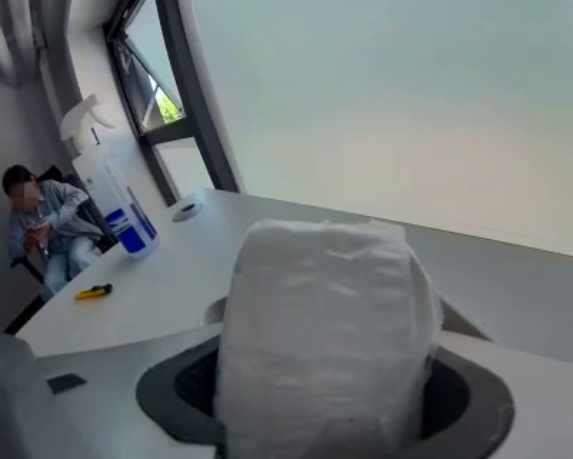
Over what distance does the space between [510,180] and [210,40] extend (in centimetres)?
105.1

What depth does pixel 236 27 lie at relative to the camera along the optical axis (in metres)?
0.548

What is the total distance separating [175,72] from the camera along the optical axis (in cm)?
70.3

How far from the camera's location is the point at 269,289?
0.269ft

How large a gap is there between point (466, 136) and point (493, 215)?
233 millimetres

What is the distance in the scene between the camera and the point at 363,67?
1.398ft

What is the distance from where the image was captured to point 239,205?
377 mm

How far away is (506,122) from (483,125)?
0.053 meters

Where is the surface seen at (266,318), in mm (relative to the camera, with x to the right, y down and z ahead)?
(-8, 33, 78)

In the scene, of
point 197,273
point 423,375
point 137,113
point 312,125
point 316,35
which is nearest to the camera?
point 423,375

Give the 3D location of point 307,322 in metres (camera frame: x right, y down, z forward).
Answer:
(0.007, 0.034, 0.075)

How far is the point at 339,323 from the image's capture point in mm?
74

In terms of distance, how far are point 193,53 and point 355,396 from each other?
1027 millimetres

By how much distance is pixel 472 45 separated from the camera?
0.251 meters

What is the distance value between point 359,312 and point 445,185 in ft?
1.880

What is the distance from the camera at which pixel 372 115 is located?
0.487 metres

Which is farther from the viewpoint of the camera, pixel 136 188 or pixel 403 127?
pixel 136 188

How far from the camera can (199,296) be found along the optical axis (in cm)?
22.8

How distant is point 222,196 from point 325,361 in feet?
1.323

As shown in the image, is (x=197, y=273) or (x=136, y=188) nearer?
(x=197, y=273)

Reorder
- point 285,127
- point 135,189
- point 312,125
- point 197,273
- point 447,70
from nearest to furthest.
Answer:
point 197,273
point 447,70
point 312,125
point 285,127
point 135,189

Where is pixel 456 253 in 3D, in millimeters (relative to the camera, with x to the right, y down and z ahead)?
(170, 26, 177)

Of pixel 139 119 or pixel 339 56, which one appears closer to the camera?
pixel 339 56
